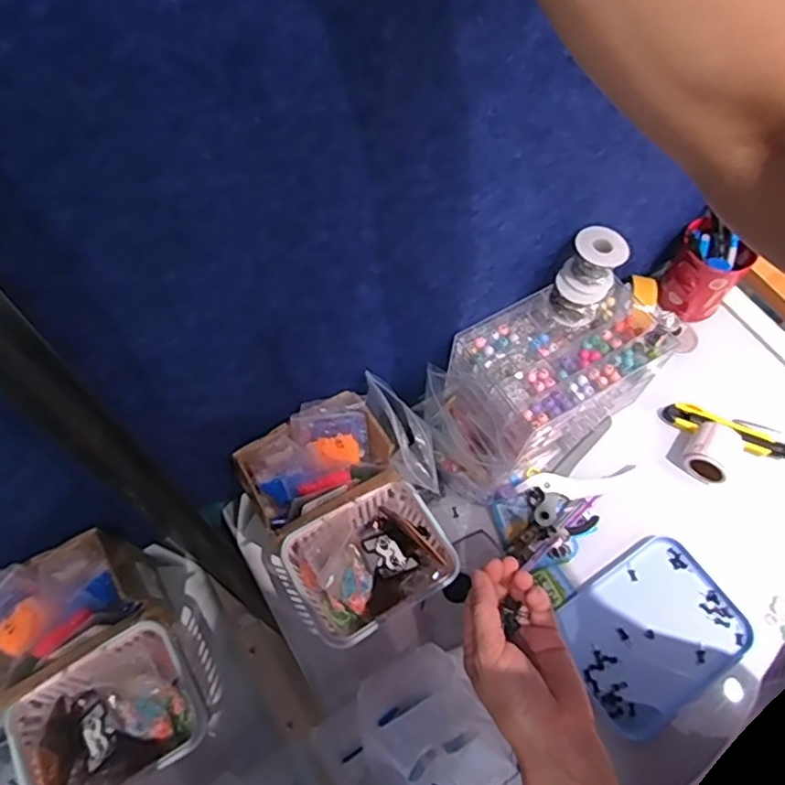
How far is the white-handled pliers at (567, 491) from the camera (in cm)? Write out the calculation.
Edge pixels: (525, 541), (629, 465)
Actual span across the line of sight ≈ 15.4 cm
Span in pixels = √((629 - 525)² + (541 - 465)²) = 129 px
Focal length ≈ 630 px
Distance = focal length · actual span / span in pixels = 630 · 15.4 / 129 = 75.2 cm
